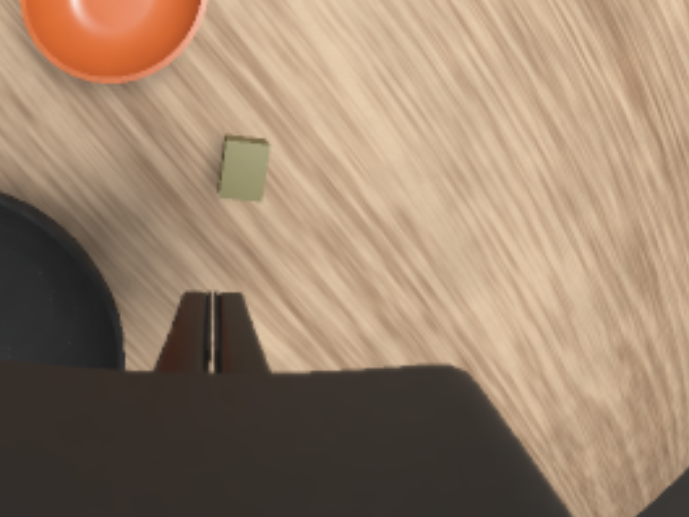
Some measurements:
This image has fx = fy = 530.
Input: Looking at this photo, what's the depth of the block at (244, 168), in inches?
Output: 10.4 inches
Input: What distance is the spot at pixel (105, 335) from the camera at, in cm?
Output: 27.4 centimeters
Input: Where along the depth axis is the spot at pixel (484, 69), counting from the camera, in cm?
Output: 30.0 centimeters
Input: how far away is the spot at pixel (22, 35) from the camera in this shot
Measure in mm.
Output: 224 millimeters
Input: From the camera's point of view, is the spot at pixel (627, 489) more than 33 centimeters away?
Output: yes
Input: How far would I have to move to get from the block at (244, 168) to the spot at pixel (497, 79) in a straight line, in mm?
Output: 165 millimeters
